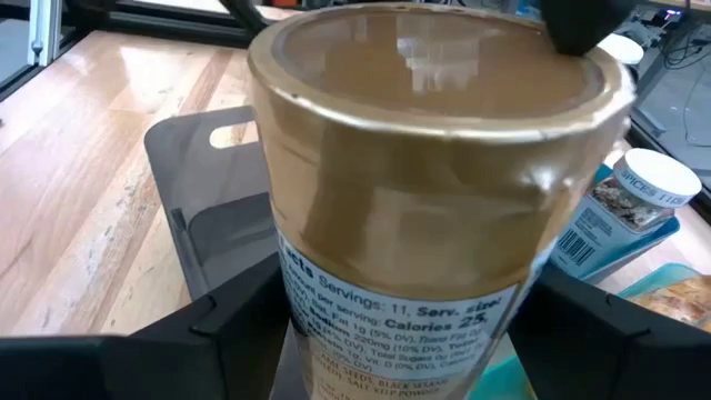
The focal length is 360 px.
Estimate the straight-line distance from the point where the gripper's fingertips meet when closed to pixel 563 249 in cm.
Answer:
22.3

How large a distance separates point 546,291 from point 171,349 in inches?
2.87

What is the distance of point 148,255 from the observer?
24.9 cm

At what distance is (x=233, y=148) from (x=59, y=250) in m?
0.13

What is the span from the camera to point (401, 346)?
0.219 feet

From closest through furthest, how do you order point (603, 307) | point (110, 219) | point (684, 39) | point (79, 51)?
point (603, 307) → point (110, 219) → point (79, 51) → point (684, 39)

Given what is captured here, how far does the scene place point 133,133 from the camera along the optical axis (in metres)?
0.34

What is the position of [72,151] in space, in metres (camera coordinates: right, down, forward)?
(-0.245, -0.043, 0.307)

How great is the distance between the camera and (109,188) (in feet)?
0.94

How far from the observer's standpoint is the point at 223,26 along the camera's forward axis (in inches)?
19.70

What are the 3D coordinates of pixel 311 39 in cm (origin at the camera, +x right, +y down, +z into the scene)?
(-0.9, -3.1, 7.0)

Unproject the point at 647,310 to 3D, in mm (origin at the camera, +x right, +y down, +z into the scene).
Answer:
(54, 21, 67)

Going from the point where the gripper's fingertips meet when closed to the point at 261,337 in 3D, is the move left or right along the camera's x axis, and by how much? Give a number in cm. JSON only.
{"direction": "left", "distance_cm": 3.1}

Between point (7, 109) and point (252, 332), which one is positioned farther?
point (7, 109)

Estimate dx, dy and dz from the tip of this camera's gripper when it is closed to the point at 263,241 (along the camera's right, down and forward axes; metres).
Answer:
(-0.082, 0.012, 0.164)

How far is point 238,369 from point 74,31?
56.4 cm

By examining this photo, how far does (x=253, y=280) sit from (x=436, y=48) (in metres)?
0.06

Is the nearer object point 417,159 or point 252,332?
point 417,159

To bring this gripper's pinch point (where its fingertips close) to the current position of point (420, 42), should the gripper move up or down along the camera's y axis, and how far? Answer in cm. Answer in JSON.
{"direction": "up", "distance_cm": 5.1}

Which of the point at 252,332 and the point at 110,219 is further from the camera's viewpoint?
the point at 110,219

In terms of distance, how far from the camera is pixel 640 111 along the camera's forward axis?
2.49 meters

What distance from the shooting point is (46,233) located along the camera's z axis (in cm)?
24.7

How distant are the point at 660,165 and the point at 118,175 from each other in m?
0.40

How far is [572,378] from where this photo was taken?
7.1 centimetres

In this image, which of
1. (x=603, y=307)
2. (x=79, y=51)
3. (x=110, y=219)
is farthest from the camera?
(x=79, y=51)

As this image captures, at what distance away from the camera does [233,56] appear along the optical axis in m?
0.48
